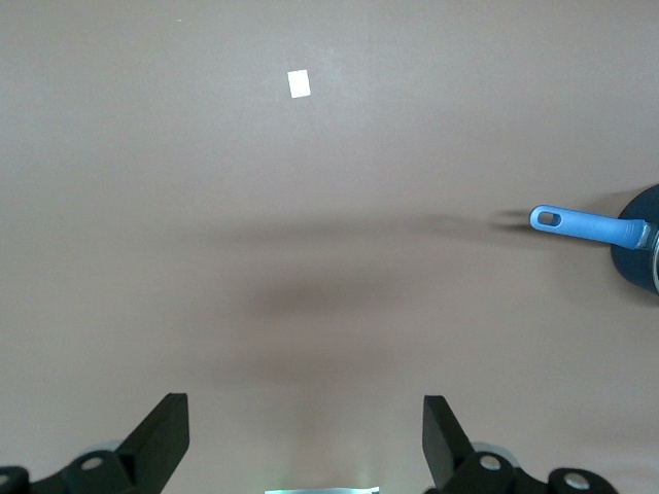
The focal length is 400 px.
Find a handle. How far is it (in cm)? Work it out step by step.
Position in the image: (548, 218)
Endpoints: (584, 238), (588, 213)
Span in pixels = √((588 − 584)² + (238 − 213)²) = 25 px
Physical span ≈ 3.0 cm
Distance from the camera = focal length × physical span ÷ span in pixels = 400 × 3.0 ÷ 25 = 48.0 cm
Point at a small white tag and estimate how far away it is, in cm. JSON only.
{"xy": [299, 77], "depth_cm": 49.8}
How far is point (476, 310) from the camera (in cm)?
58.6
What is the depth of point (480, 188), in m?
0.540
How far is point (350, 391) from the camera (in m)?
0.618
